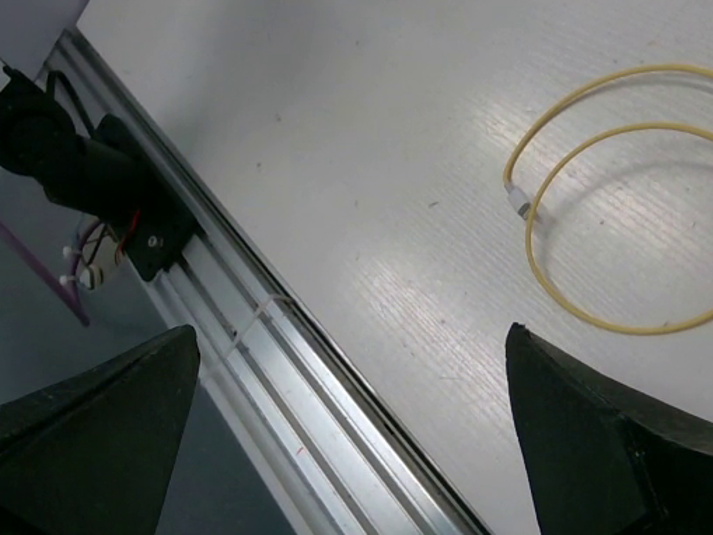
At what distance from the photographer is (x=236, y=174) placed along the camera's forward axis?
44.8 centimetres

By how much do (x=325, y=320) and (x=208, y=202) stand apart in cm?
17.4

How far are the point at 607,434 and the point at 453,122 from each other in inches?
11.42

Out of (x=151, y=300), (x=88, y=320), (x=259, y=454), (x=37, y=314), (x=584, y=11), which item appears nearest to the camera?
(x=584, y=11)

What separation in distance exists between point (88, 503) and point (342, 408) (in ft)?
0.850

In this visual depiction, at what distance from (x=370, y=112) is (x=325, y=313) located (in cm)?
14.2

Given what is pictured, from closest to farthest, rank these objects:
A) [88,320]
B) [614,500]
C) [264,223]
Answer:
[614,500] < [264,223] < [88,320]

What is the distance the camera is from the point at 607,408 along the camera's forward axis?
0.287 feet

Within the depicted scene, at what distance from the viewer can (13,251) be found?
62.3cm

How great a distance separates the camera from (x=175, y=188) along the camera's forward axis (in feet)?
1.577

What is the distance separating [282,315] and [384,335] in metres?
0.084

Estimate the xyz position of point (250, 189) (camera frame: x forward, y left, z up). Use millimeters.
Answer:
(436, 83, 61)

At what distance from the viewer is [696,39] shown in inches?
10.88

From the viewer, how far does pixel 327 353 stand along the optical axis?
0.364 m

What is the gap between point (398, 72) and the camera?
378 mm

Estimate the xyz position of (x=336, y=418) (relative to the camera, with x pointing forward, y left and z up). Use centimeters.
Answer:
(34.7, 1.2, -9.5)

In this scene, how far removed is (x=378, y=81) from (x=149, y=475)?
32.6 cm

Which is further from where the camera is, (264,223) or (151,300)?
(151,300)

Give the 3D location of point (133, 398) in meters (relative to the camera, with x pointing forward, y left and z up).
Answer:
(0.111, 0.045, -0.026)

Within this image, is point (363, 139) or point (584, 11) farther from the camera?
point (363, 139)

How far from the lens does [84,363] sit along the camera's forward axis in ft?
1.661

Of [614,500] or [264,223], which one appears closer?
[614,500]

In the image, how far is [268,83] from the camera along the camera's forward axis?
451 mm
